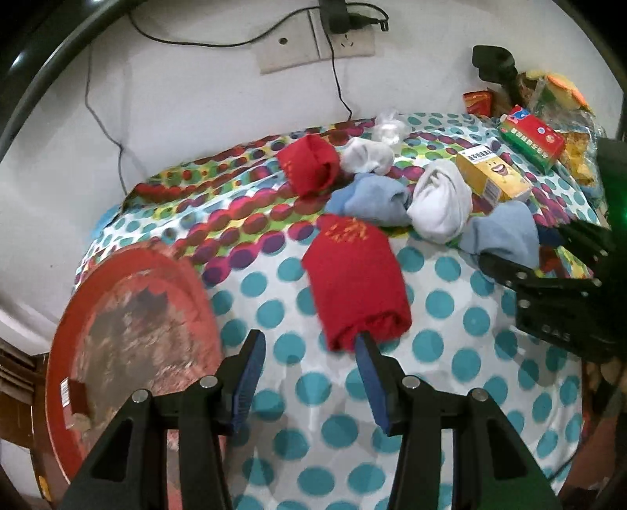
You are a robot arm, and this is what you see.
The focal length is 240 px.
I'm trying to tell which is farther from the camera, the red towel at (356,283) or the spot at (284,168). spot at (284,168)
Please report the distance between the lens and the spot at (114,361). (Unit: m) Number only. 0.187
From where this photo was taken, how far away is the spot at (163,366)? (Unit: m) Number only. 0.177
